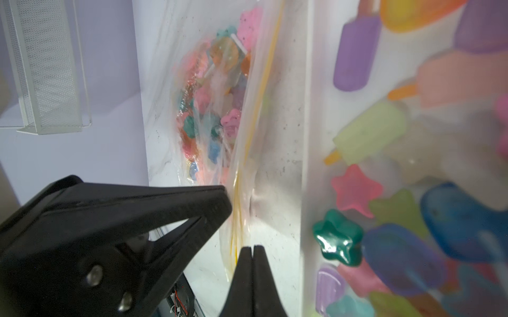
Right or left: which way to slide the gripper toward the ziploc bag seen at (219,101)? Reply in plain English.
The ziploc bag seen at (219,101)? left.

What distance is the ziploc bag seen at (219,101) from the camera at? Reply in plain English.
Looks like 154 mm.

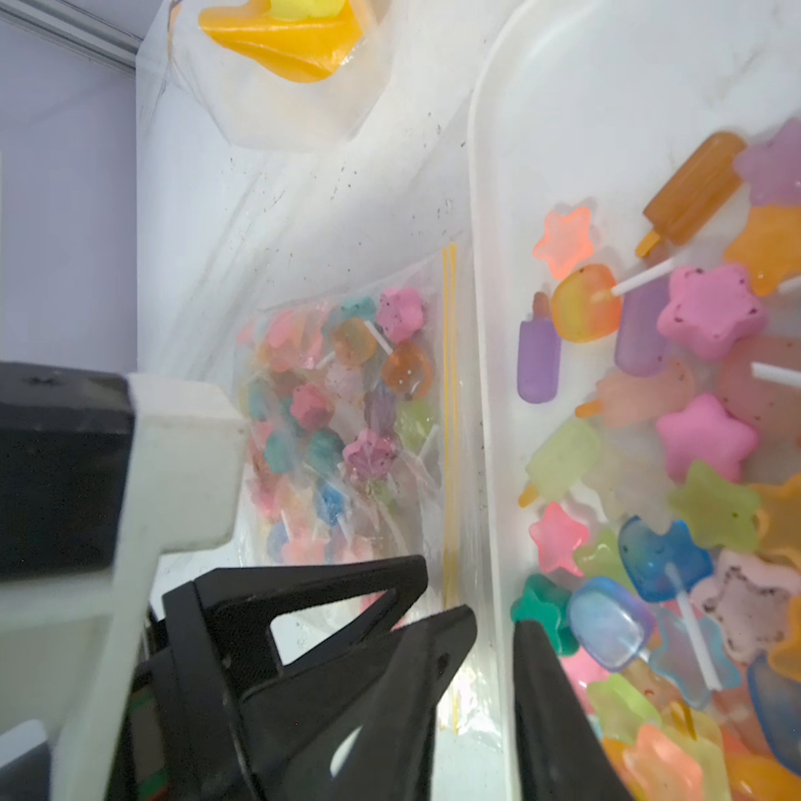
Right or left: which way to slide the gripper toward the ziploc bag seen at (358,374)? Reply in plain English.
The ziploc bag seen at (358,374)? left.

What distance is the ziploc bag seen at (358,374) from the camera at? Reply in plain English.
Looks like 221 mm.

